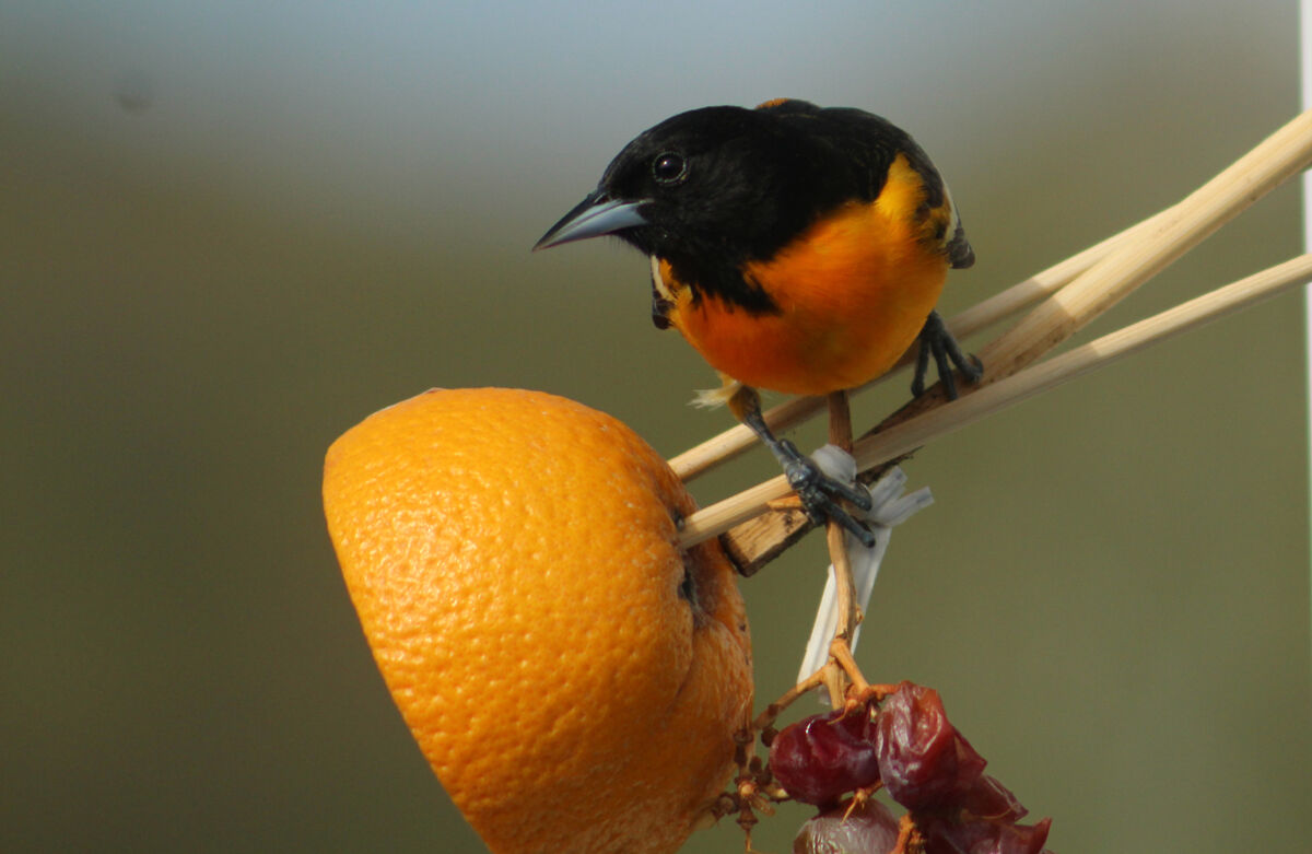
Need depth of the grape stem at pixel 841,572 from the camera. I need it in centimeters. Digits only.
23.5
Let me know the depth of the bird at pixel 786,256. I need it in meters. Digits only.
0.276
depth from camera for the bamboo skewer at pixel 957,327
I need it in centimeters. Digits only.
29.4
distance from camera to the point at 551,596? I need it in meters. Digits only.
0.221
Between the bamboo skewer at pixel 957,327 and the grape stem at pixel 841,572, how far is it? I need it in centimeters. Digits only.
7.6
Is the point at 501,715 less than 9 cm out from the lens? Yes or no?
no
